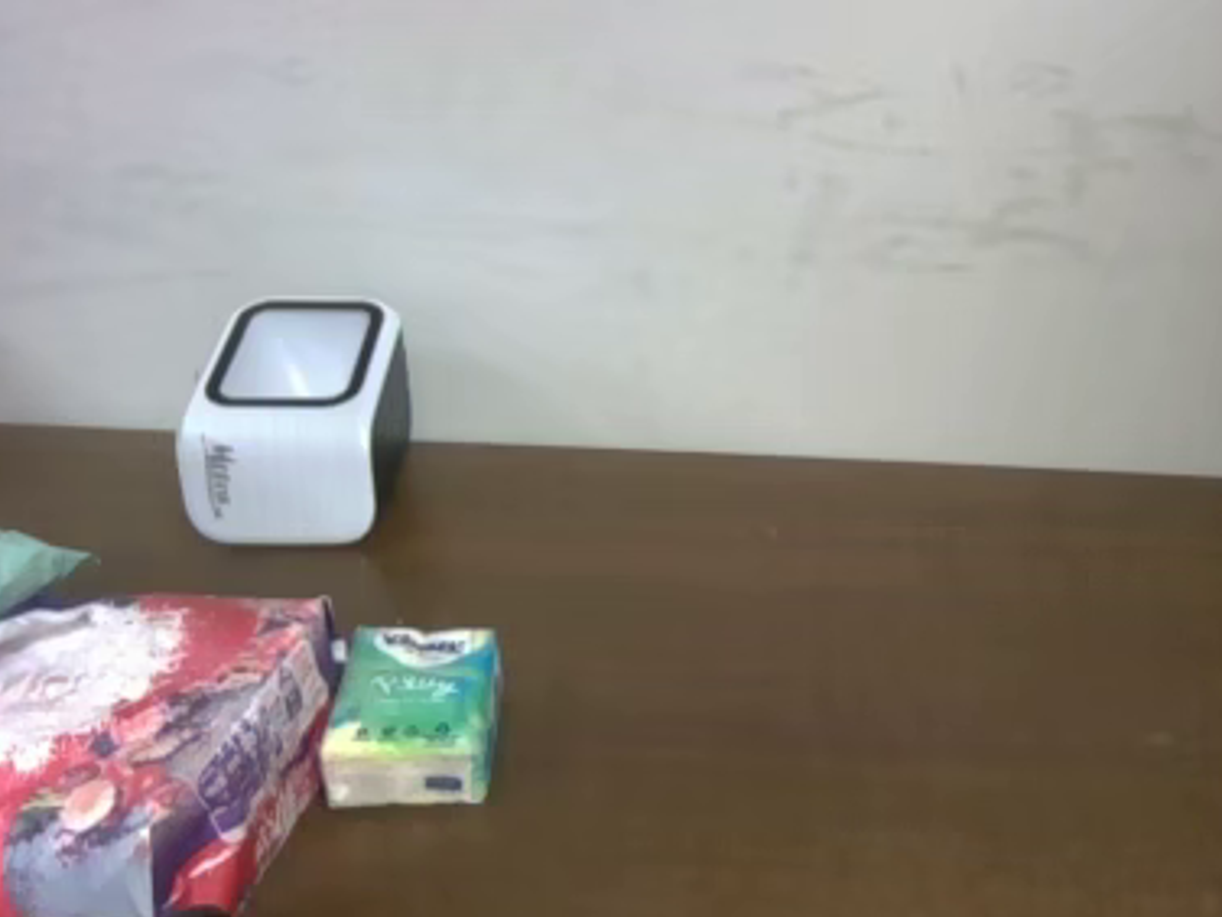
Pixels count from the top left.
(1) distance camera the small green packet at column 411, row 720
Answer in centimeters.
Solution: Approximately 35.2 centimeters.
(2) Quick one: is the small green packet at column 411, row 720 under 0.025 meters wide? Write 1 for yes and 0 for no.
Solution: 0
